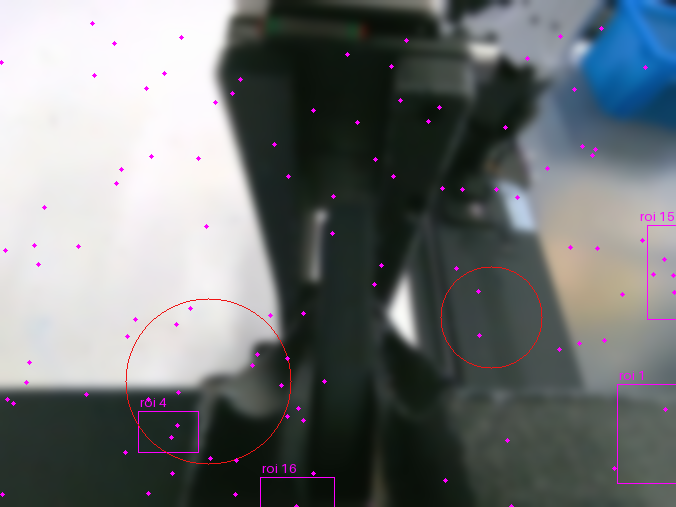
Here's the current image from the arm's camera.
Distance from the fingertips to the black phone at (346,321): 48 mm.
